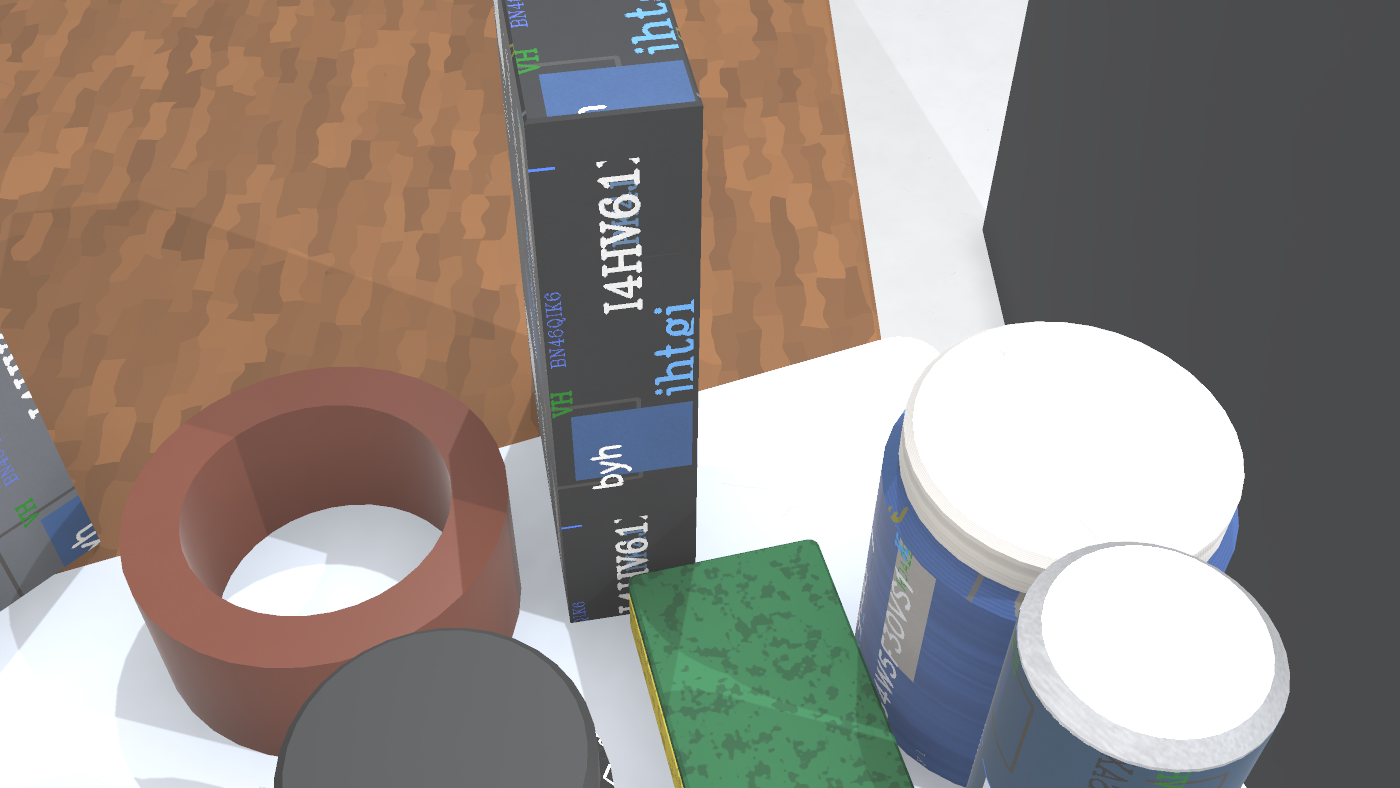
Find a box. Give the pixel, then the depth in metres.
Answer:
[609,278], 0.348 metres

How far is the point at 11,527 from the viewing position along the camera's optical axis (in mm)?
435

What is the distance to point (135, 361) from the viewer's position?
0.522 meters

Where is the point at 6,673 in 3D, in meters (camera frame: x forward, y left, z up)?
(0.435, 0.205, -0.082)

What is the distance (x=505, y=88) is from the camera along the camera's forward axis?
0.394 meters

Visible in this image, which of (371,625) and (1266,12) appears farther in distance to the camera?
(1266,12)

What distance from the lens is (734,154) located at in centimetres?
60.6

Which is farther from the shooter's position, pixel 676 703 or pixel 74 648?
pixel 74 648

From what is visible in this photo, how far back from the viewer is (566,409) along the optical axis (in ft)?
1.241

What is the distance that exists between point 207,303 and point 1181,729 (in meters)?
0.392

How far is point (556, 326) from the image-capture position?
0.356 m

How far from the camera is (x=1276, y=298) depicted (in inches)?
39.92

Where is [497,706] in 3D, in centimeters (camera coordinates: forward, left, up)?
(29.7, 4.1, -6.3)

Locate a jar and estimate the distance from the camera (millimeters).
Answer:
[1019,498], 347 millimeters

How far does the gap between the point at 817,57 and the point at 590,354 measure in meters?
0.329

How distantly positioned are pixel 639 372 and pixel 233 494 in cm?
15.0

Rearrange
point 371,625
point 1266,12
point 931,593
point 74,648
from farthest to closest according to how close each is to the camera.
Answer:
point 1266,12
point 74,648
point 371,625
point 931,593

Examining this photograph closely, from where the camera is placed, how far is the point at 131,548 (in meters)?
0.407

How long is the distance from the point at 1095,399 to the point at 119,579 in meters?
0.299
